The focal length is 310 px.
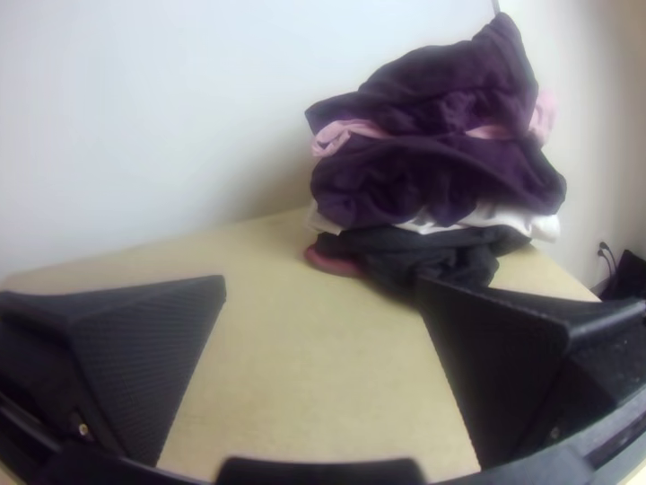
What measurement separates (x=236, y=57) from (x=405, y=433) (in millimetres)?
662

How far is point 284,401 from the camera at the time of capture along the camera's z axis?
0.218 m

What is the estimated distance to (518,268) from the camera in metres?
0.282

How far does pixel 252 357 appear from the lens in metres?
0.267

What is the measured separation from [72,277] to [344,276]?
57.1cm

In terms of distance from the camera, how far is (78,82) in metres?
0.487

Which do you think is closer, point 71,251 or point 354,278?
point 354,278

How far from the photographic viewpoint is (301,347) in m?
0.269

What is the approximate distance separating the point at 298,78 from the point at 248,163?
0.213m

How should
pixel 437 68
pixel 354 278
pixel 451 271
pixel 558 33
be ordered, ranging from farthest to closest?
1. pixel 558 33
2. pixel 354 278
3. pixel 451 271
4. pixel 437 68

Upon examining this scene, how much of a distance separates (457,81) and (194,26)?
55.5cm

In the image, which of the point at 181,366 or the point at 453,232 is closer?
the point at 181,366

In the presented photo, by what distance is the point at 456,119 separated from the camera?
261 millimetres

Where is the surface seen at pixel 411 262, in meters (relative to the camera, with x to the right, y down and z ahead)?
(0.088, 0.021, 0.300)

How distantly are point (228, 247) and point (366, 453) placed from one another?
38.9cm

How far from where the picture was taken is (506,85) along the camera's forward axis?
231mm

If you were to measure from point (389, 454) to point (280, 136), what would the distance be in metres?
0.600

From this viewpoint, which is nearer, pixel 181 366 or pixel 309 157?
pixel 181 366

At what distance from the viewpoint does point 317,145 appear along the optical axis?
1.072ft

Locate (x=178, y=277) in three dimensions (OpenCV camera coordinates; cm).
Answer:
(-21.5, 5.7, 42.4)

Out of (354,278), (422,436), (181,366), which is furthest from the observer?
(354,278)

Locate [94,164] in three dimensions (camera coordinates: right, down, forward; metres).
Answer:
(-0.566, -0.173, 0.590)

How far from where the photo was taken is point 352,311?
0.300 metres
